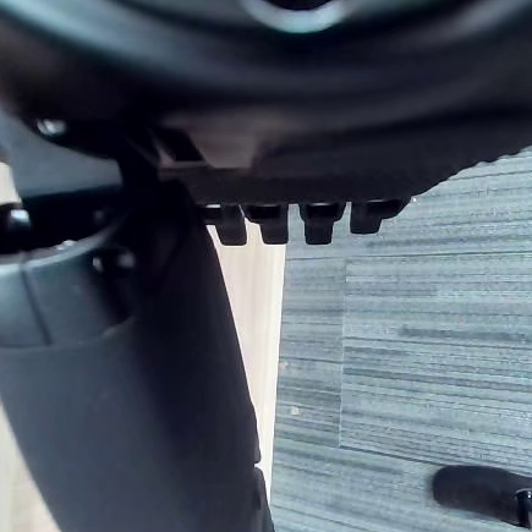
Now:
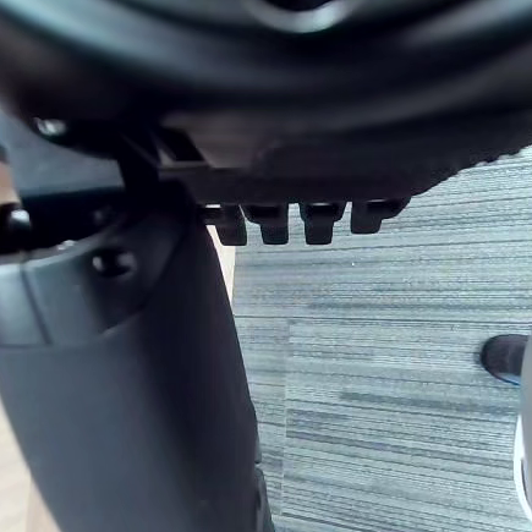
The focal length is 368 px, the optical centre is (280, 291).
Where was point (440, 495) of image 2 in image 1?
[507, 427]
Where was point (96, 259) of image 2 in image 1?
on the gripper
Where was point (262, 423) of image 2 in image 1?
[319, 362]
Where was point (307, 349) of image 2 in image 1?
[365, 287]
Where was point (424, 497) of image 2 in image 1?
[490, 428]
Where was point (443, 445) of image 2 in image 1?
[511, 377]
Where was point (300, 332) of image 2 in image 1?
[357, 271]
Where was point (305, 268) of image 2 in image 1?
hidden
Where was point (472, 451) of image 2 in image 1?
out of view
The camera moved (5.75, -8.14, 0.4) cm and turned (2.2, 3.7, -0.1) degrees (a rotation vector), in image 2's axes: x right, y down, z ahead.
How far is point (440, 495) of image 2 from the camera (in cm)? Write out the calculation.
Match in image 1: (507, 427)
Lens distortion: small
Without the rotation = (507, 427) rotated by (-2.2, -3.7, 0.1) degrees = (478, 438)
Disparity in y = 438 − 495 = -57 px
Pixels from centre = 438 − 291 = 147 px
Depth = (focal length × move down − pixels from centre × move ahead) ÷ disparity = (368 × (-8.14) − 147 × 0.4) ÷ (-57) = (-2995.52 − 58.8) ÷ (-57) = -3054.32 ÷ (-57) = 53.6 cm
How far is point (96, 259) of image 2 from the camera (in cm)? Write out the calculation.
Match in image 1: it moves with the camera, so can't triangulate
Estimated depth ≈ 4.8 cm
